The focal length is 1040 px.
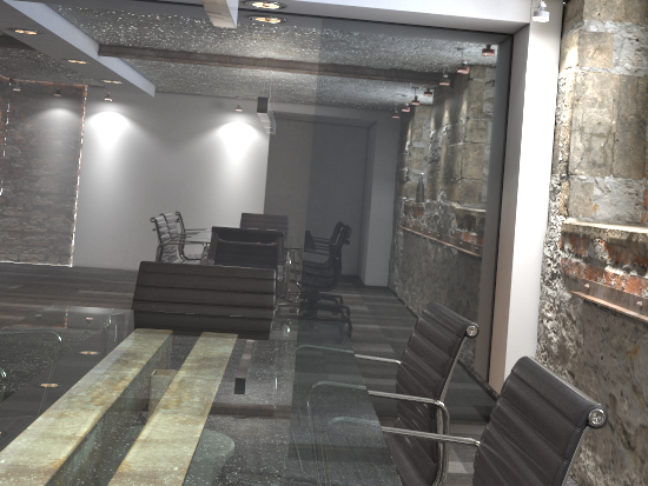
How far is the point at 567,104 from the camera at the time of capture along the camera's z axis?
4714mm

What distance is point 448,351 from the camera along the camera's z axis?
2.57 meters

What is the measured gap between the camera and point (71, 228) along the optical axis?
5333mm

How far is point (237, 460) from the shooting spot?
5.41 ft

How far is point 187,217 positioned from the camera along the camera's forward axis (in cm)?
534

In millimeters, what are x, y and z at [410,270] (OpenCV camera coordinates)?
(445, 138, 5363)

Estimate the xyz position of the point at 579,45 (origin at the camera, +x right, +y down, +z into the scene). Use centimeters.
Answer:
(116, -90, 463)

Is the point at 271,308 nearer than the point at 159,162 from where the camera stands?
Yes

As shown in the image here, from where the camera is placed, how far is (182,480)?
153cm

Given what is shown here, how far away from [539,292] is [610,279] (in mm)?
1140

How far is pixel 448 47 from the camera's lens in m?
5.31

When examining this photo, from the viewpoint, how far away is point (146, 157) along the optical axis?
17.5ft

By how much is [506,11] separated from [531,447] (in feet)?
11.6

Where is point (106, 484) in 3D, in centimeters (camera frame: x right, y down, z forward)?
(-29, 33, 149)

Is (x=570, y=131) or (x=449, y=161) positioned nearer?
(x=570, y=131)

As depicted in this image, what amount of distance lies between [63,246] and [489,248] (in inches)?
84.3

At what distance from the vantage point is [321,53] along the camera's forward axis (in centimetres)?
529

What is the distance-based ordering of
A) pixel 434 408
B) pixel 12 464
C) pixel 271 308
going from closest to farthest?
pixel 12 464, pixel 434 408, pixel 271 308

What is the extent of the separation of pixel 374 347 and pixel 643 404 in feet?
6.78

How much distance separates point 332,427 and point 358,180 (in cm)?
349

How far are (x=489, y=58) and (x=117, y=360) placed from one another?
11.1 feet

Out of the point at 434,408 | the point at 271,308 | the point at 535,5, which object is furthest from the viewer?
the point at 535,5

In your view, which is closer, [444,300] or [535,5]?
[535,5]
